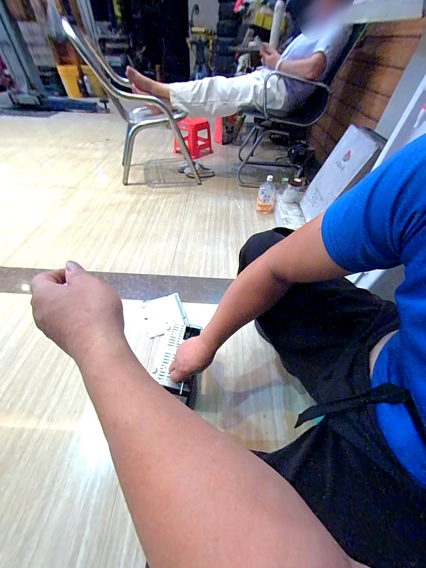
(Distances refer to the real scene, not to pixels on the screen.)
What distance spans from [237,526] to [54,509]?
27.89 inches

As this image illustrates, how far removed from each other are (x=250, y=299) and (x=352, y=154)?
3.341 ft

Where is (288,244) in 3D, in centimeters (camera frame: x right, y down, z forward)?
(12.2, -6.4, 35.3)

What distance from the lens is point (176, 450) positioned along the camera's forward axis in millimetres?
140

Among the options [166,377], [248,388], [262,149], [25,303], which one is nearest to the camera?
[166,377]

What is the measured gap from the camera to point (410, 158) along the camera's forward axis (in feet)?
0.653

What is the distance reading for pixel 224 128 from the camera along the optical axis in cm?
225.2

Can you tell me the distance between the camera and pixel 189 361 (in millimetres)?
483

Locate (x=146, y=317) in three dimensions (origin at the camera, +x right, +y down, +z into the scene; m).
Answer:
(-0.265, 0.135, 0.876)

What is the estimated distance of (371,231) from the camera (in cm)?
23.5

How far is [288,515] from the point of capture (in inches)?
5.20

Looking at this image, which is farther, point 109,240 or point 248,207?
point 248,207

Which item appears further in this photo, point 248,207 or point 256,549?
point 248,207

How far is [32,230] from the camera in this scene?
1.318 meters

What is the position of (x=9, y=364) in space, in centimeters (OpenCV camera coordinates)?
(-70.0, 27.7, 75.1)

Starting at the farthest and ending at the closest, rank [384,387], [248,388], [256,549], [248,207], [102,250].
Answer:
[248,207], [102,250], [248,388], [384,387], [256,549]

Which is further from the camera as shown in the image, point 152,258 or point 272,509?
point 152,258

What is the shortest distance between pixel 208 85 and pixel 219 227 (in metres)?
0.882

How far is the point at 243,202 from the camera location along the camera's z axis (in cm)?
159.5

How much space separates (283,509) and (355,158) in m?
1.242

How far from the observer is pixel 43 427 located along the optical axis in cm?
64.3

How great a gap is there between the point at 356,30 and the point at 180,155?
1374 mm

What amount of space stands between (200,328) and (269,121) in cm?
151.7
